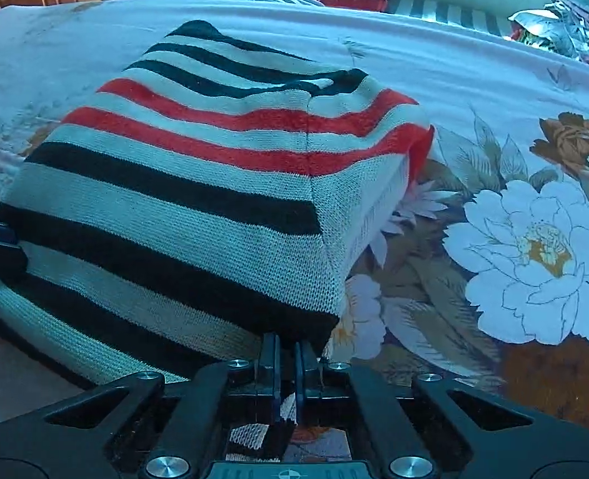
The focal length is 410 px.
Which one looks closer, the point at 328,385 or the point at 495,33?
the point at 328,385

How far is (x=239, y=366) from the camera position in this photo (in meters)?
0.097

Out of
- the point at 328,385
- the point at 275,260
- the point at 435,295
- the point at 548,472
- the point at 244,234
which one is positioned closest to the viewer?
the point at 548,472

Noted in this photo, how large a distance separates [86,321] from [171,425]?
12.3cm

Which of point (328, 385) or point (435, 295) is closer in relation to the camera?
point (328, 385)

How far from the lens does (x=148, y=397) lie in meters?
0.076

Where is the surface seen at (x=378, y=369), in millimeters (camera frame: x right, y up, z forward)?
(38, -58, 178)

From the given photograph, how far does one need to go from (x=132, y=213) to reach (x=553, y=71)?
467 millimetres

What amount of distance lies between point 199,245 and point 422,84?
0.282 m

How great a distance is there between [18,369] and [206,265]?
124mm

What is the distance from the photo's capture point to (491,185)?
10.30 inches

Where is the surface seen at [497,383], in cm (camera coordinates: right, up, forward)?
(9.5, -6.7, 16.9)

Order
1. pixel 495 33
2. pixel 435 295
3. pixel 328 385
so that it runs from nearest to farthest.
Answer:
pixel 328 385
pixel 435 295
pixel 495 33

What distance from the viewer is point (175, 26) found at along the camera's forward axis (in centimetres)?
48.1

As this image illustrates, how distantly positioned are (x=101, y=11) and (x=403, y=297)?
67.5 cm

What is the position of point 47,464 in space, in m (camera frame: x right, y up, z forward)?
(-0.039, -0.035, 0.050)

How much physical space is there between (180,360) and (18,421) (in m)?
0.086

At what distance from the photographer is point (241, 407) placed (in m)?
0.088

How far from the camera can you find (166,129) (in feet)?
0.777

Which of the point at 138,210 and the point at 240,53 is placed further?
the point at 240,53

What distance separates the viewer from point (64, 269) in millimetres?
184

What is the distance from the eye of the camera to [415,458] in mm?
57

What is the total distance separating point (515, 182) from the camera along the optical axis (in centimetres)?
26.3
